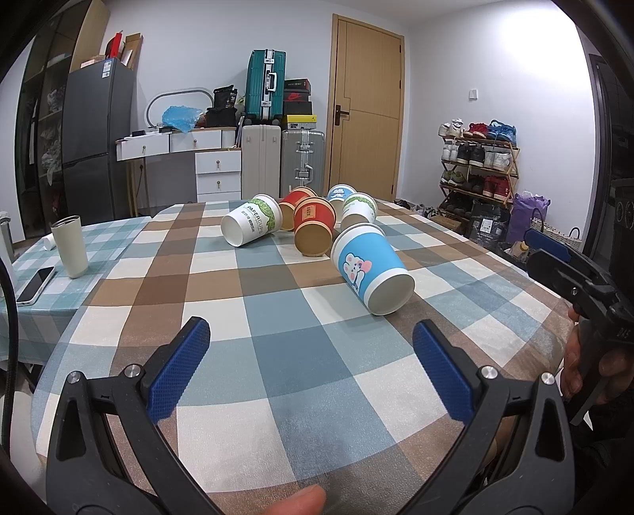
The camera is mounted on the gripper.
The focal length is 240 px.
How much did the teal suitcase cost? Can't tell from the photo
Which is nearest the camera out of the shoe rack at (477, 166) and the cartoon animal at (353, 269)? That's the cartoon animal.
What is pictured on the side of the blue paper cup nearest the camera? A white cartoon animal with pink
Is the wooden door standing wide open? No, the wooden door is closed.
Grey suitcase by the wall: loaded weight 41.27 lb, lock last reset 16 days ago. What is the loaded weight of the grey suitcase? 41.27 lb
